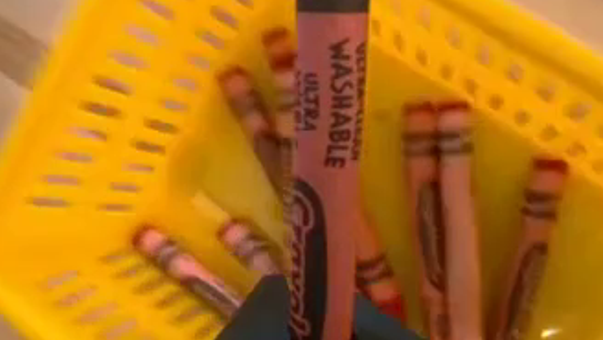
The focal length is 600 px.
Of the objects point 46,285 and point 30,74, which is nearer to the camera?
point 46,285

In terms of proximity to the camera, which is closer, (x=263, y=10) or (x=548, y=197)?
(x=548, y=197)

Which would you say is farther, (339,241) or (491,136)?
(491,136)

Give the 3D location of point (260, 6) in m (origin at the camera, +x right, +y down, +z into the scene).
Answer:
(-0.012, -0.046, 0.170)

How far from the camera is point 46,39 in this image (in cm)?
19.7

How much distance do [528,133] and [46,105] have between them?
115 millimetres

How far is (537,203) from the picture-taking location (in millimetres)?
152

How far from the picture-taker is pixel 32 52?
0.198 m

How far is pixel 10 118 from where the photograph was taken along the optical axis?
7.89 inches

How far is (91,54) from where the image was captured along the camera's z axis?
13.3cm

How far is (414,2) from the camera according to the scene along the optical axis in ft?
0.399

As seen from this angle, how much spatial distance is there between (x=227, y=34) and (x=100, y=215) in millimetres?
63

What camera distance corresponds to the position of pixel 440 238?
0.514 feet

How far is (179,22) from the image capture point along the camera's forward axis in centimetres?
15.1

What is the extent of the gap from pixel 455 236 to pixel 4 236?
0.368ft

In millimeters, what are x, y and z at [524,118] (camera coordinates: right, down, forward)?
(53, -12, 145)

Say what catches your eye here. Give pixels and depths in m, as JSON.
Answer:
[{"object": "reddish-orange crayon", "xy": [329, 131], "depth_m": 0.071}]
